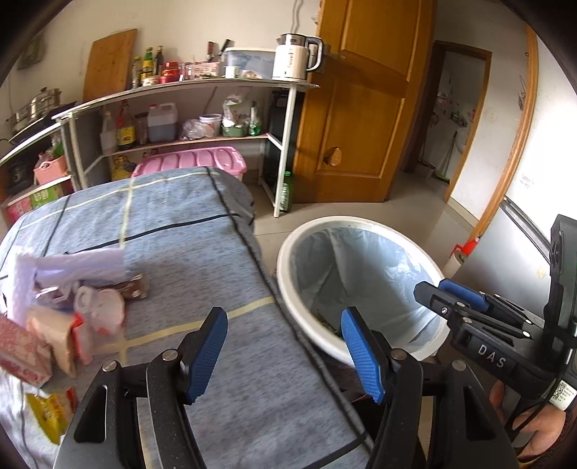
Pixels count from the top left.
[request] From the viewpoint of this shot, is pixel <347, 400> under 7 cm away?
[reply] Nope
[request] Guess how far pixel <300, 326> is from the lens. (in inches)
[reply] 7.8 in
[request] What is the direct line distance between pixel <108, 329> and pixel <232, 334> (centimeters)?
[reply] 12.3 cm
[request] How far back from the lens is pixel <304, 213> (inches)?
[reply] 50.3 in
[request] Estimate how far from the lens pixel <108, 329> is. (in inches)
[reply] 5.8 in
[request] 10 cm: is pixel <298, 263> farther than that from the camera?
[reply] Yep
